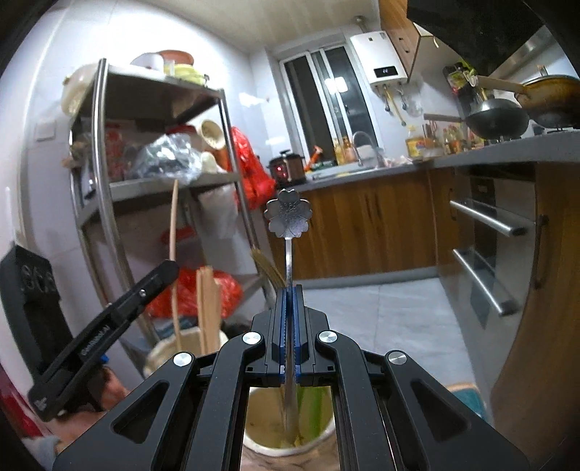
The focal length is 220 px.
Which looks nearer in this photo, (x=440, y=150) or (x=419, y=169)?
(x=419, y=169)

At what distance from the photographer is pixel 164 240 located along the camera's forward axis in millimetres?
827

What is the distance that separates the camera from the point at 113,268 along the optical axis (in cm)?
63.9

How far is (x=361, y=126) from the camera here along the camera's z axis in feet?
6.029

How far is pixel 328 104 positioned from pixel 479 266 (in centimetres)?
195.4

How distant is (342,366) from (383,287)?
1536 millimetres

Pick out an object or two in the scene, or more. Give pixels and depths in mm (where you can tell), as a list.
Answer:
- holder [290,443]
- flower-ended spoon [288,217]: 132 mm

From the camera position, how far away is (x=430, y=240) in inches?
49.77

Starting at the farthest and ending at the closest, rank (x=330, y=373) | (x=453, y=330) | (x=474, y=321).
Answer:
1. (x=453, y=330)
2. (x=474, y=321)
3. (x=330, y=373)

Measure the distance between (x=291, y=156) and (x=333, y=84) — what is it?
1.010m

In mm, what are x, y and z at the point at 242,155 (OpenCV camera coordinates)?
(-305, -537, 1330)

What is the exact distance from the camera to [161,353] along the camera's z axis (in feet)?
0.533

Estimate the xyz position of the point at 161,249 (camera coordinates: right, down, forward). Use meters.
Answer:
(-0.563, 0.043, 0.856)

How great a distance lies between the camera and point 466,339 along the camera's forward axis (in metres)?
0.674

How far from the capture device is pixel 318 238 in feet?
5.123

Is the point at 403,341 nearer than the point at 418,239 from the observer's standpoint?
Yes

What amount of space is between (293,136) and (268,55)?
0.970 m

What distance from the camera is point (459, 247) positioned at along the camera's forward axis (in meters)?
0.787
